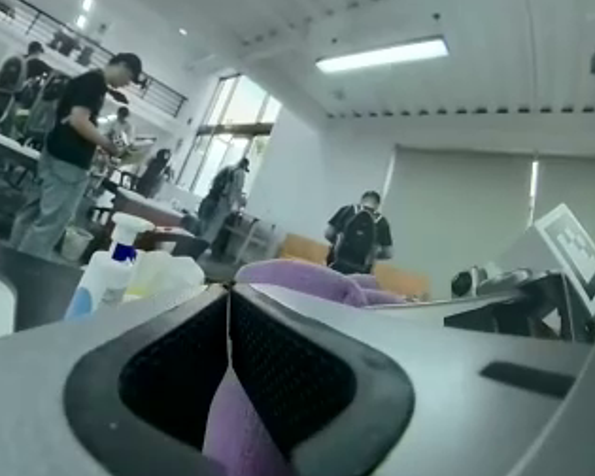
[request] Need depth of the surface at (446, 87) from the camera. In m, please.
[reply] 2.817 m
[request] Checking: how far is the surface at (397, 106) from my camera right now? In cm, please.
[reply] 356.4 cm
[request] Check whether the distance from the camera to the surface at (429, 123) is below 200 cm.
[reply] Nope
